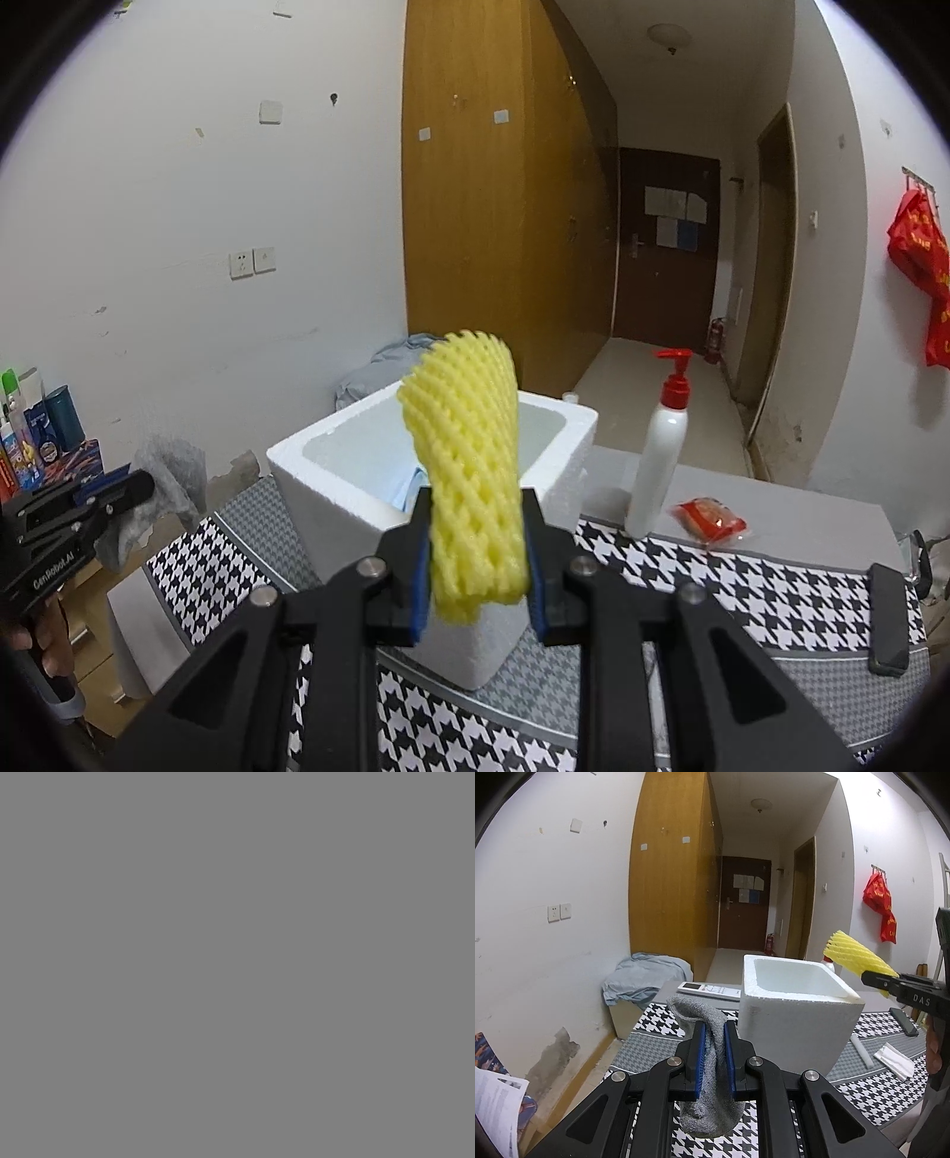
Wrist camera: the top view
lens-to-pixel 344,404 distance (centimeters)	132
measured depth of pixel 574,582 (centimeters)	7
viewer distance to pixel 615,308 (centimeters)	355
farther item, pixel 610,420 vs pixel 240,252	pixel 610,420
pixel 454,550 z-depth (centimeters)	9
